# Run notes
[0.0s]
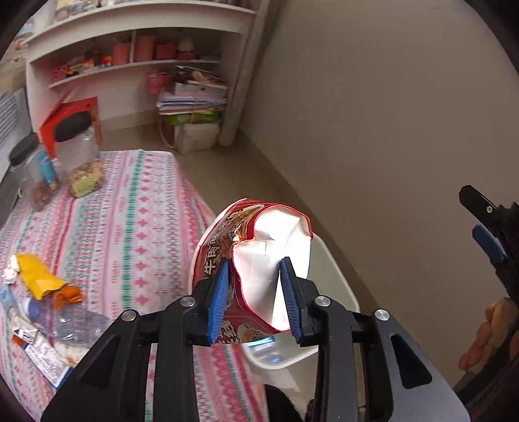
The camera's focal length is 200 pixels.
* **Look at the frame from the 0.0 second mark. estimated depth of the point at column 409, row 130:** 355 mm
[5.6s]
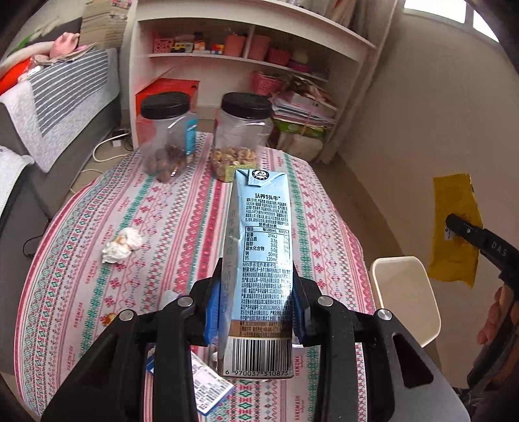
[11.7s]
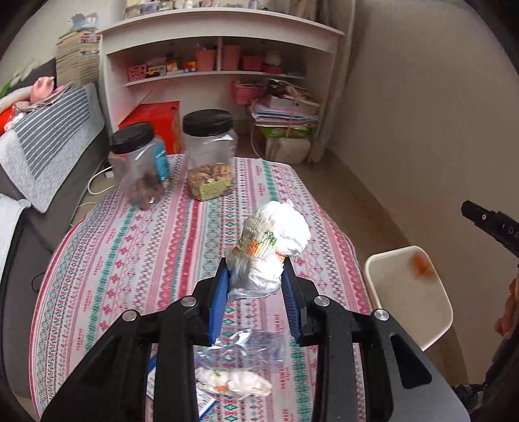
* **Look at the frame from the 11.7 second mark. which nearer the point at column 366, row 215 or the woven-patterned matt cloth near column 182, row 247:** The woven-patterned matt cloth near column 182, row 247
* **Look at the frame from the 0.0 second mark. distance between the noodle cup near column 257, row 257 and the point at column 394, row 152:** 503 mm
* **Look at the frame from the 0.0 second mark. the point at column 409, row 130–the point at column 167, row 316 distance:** 566 mm
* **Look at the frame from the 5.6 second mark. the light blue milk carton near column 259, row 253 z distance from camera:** 99 mm
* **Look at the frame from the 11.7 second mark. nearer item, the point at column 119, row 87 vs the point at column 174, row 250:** The point at column 174, row 250
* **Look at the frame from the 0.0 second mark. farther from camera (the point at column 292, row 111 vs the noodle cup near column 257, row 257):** The point at column 292, row 111
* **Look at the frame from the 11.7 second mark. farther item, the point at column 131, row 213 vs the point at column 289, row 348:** The point at column 131, row 213
